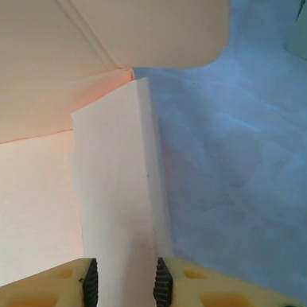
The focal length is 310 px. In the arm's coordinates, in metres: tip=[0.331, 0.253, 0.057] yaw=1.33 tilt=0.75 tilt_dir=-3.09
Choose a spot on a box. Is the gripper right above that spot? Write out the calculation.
Box: at (112, 201)
Going straight down, the gripper lands at: (136, 271)
Gap right in the picture ≈ -0.010 m
Gap up in the picture ≈ 0.023 m
Picture right, in the arm's axes = (cos(yaw), sin(yaw)) = (cos(1.33), sin(1.33)) = (0.238, 0.971)
Picture up, in the arm's axes = (-sin(yaw), cos(yaw)) = (-0.971, 0.238)
Move = gap right × picture right + gap up × picture up = -0.010 × (0.238, 0.971) + 0.023 × (-0.971, 0.238) = (-0.025, -0.004) m
Target = tip + move = (0.331, 0.253) + (-0.025, -0.004) = (0.306, 0.249) m
Length of the move = √((-0.025)² + (-0.004)²) = 0.025 m
Lined up (within 0.02 m)? 0.025 ≥ 0.02, so no
